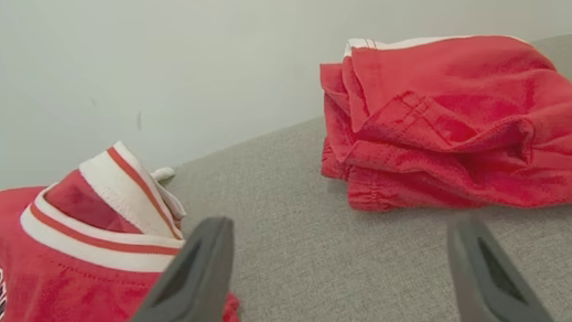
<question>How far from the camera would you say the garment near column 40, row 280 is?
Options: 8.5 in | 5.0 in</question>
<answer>8.5 in</answer>
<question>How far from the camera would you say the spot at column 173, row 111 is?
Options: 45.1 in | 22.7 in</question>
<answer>22.7 in</answer>
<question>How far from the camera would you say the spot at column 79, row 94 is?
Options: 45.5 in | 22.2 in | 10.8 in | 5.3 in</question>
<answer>22.2 in</answer>
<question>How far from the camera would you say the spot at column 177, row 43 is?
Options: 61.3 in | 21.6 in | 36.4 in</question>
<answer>21.6 in</answer>
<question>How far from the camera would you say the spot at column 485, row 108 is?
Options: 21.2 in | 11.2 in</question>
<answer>11.2 in</answer>
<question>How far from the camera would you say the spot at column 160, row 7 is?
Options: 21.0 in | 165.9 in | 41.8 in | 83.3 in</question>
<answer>21.0 in</answer>
